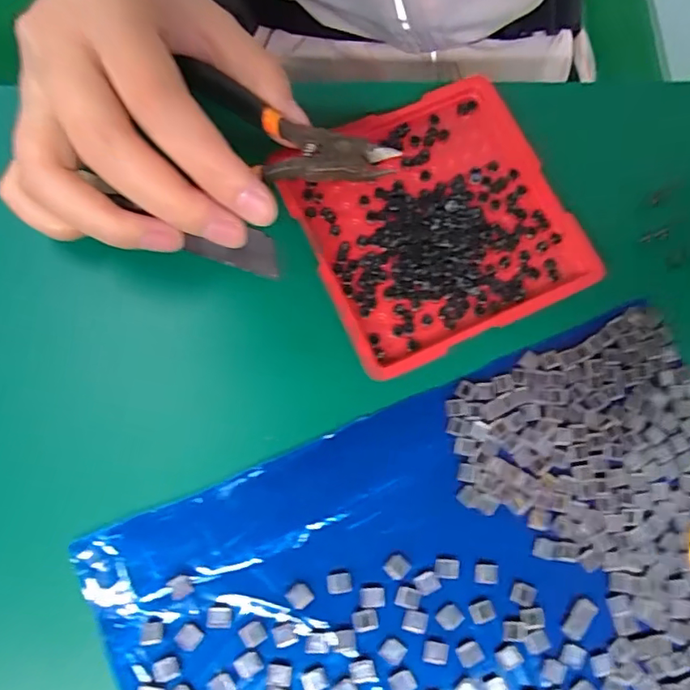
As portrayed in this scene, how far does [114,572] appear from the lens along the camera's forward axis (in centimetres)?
17.5

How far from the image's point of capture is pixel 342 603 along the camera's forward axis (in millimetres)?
176

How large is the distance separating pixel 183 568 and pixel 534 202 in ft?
0.62

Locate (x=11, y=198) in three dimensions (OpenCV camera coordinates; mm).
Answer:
(-114, -50, 180)

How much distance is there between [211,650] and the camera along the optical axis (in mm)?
171

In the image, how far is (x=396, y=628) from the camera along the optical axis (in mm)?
175

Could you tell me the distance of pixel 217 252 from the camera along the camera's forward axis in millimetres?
203

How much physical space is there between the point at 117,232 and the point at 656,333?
0.20 meters

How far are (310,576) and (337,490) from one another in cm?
2.9

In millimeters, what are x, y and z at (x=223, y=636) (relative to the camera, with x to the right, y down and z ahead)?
(-40, 95, 172)

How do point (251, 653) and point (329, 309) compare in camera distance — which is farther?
point (329, 309)

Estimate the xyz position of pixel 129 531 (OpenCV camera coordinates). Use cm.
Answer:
(-7.3, 6.3, 17.8)

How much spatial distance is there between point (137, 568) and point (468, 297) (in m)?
0.15

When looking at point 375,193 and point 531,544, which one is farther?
point 375,193

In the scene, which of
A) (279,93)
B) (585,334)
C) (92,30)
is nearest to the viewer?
(92,30)

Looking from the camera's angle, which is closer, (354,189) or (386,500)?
(386,500)

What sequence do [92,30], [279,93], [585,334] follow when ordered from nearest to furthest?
[92,30], [279,93], [585,334]

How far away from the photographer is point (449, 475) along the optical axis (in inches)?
7.41

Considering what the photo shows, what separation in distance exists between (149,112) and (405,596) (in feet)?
0.56

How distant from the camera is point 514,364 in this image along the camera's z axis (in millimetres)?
199

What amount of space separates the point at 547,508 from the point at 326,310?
0.352 feet

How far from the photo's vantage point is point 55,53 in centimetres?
15.6

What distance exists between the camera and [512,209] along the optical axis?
21.6cm
